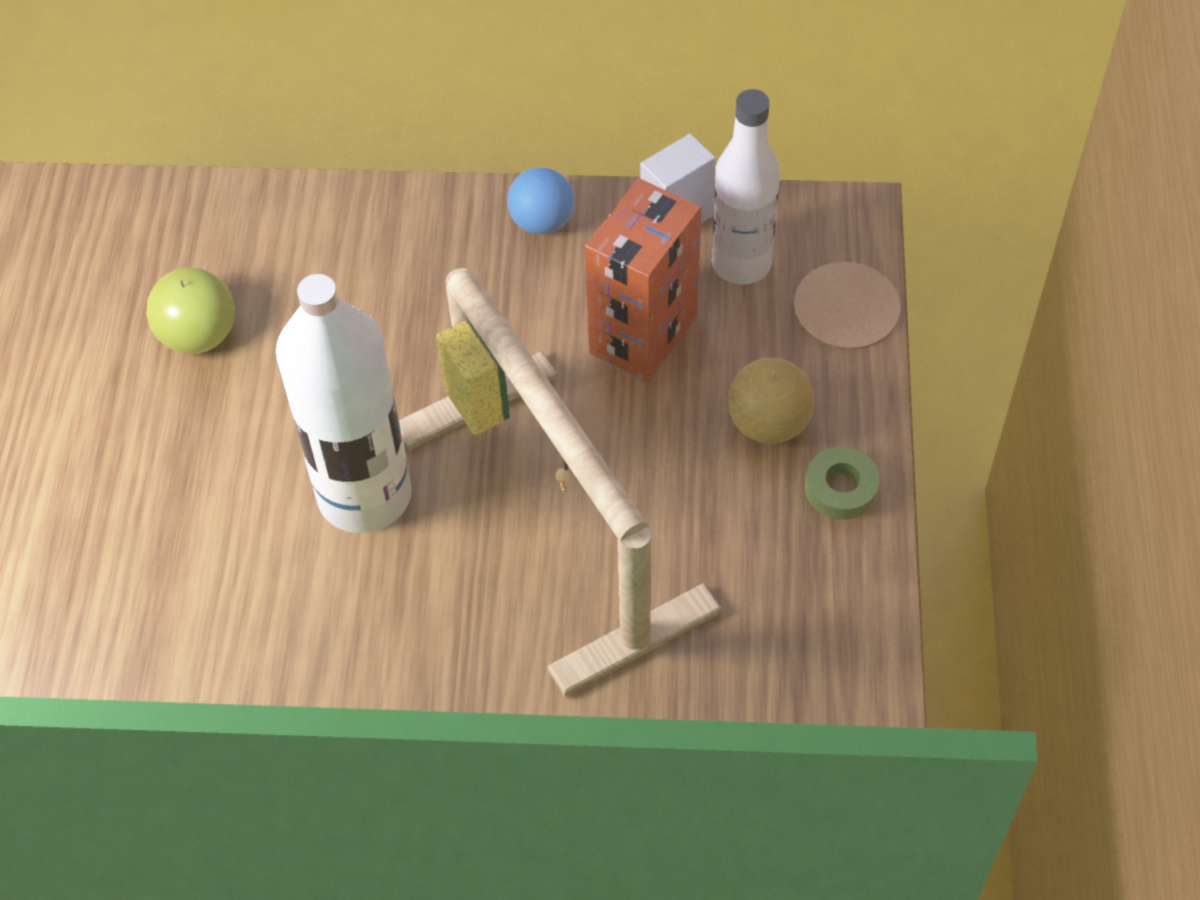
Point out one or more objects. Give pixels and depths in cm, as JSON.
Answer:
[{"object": "bottle", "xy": [746, 195], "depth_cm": 180.5}]

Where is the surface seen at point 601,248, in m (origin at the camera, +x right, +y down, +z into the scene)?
(0.001, -0.180, 1.735)

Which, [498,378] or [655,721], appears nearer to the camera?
[655,721]

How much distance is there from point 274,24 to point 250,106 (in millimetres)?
167

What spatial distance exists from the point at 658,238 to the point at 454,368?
0.219 metres

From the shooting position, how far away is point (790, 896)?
1.443 metres

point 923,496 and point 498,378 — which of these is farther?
point 923,496

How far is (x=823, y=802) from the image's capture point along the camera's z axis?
1.286m

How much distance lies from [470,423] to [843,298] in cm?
41.0

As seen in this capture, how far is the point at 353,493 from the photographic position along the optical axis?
1718 millimetres

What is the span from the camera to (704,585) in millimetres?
1729

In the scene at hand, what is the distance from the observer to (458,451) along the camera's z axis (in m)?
1.823

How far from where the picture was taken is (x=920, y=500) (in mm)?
2499

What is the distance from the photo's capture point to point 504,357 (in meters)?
1.633

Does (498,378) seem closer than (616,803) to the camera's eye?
No

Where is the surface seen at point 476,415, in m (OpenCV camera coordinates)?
(-0.109, -0.031, 1.724)

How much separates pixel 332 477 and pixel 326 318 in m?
0.200

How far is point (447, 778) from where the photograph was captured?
128.1 cm
